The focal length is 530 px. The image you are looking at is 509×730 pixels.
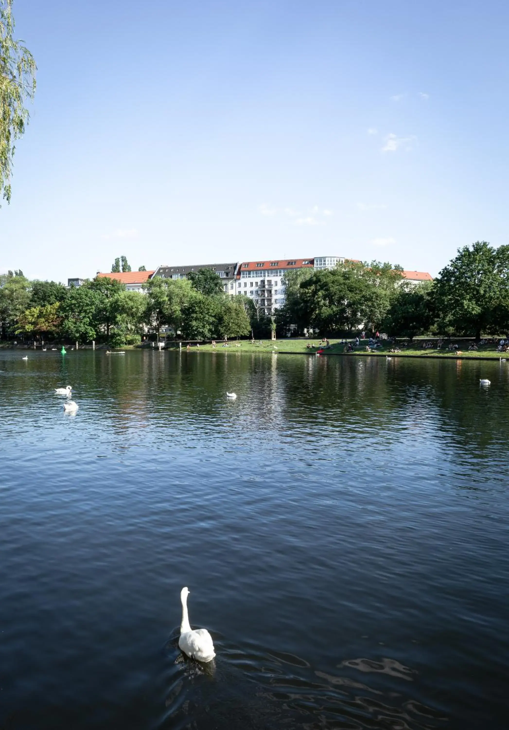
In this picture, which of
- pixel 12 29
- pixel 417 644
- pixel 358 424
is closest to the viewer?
pixel 417 644

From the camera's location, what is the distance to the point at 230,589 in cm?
1293

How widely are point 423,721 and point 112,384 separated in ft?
173

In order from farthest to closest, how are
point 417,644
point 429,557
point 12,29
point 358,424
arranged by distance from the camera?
point 358,424 → point 12,29 → point 429,557 → point 417,644

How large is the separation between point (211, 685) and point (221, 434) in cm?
2223

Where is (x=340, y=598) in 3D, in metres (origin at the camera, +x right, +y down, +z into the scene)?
(2.03, 5.53, 12.60)

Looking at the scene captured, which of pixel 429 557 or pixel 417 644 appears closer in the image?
pixel 417 644

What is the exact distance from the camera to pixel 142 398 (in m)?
46.4

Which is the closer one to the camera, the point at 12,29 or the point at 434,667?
the point at 434,667

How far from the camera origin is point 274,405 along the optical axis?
43.6 m

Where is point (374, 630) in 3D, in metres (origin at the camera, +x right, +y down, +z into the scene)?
(2.55, 5.63, 11.28)

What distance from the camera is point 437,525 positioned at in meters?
17.2

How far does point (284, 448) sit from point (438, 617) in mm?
16725

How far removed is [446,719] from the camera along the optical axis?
8.74 metres

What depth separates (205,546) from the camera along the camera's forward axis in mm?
15391

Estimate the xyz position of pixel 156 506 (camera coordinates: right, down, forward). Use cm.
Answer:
(-348, 501, 1884)

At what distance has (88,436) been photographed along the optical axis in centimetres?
3075

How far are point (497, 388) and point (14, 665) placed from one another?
171 ft

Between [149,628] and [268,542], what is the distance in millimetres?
5249

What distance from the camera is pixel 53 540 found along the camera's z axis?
15828 millimetres

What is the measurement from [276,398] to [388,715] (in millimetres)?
39054

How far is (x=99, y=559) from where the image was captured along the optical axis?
14.6 m
